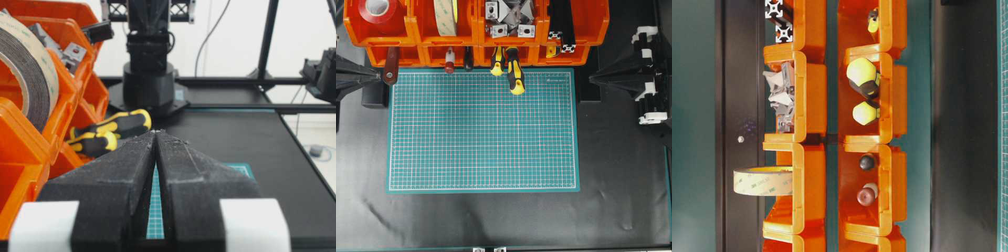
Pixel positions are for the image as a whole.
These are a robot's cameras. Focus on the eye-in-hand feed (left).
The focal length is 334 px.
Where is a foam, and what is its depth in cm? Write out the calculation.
Position in the image: (31, 73)
Opposite edges: (13, 74), (51, 58)
Apparent span = √((51 - 13)² + (74 - 58)²) = 41 px
True span ≈ 3.0 cm
Depth = focal length × true span / apparent span = 334 × 3.0 / 41 = 24.4 cm
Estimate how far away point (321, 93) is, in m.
0.860
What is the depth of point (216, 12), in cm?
174.8
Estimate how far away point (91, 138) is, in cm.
37.3
